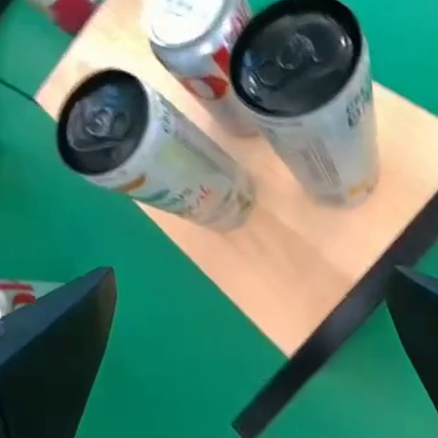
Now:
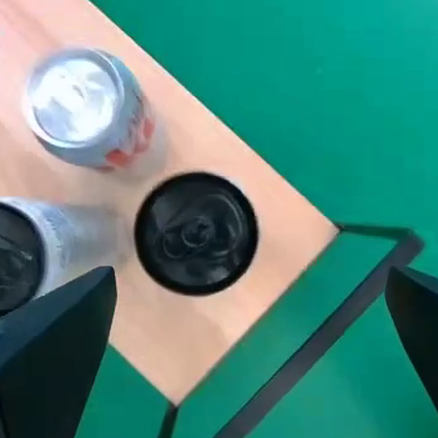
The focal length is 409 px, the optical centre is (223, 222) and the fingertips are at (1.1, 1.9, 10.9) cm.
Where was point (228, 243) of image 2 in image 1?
[330, 59]
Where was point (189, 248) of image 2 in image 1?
[285, 72]
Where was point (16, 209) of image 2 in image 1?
[135, 79]
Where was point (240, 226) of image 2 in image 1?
[342, 41]
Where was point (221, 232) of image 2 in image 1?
[321, 51]
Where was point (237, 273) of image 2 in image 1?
[341, 87]
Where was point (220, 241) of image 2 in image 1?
[320, 59]
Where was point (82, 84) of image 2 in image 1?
out of view
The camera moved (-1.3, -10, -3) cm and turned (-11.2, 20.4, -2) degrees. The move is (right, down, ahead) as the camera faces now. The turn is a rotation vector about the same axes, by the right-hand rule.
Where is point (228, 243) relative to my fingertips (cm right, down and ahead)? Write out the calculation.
In image 1: (330, 59)
Lens distortion: small
Without the rotation = (330, 59) rotated by (11.2, -20.4, 2) degrees = (192, -34)
Disparity in y = -34 - 243 = -277 px
Pixels from centre = -34 - 222 = -256 px
Depth = (focal length × move down - pixels from centre × move ahead) / disparity = (409 × (-10) - (-256) × (-3)) / (-277) = (-4090 - 768) / (-277) = -4858 / (-277) = 17.5 cm
Right of the camera = (x - centre x) × depth / focal length = (228 - 223) × 17.5 / 409 = 0.2 cm
Down from the camera = (y - centre y) × depth / focal length = (243 - 222) × 17.5 / 409 = 0.9 cm
Offset = (right, down, depth) - fingertips = (0.2, 0.9, 17.5) - (1.1, 1.9, 10.9) = (-0.9, -1.0, 6.6) cm
Would closing now pinch that exact spot? no
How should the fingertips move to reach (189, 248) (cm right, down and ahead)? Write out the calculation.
In image 1: (285, 72)
Lens distortion: small
Without the rotation = (285, 72) rotated by (11.2, -20.4, 2) degrees = (143, -29)
Disparity in y = -29 - 248 = -277 px
Pixels from centre = -29 - 222 = -251 px
Depth = (focal length × move down - pixels from centre × move ahead) / disparity = (409 × (-10) - (-251) × (-3)) / (-277) = (-4090 - 753) / (-277) = -4843 / (-277) = 17.5 cm
Right of the camera = (x - centre x) × depth / focal length = (189 - 223) × 17.5 / 409 = -1.5 cm
Down from the camera = (y - centre y) × depth / focal length = (248 - 222) × 17.5 / 409 = 1.1 cm
Offset = (right, down, depth) - fingertips = (-1.5, 1.1, 17.5) - (1.1, 1.9, 10.9) = (-2.6, -0.8, 6.6) cm
Would closing now pinch that exact spot? no
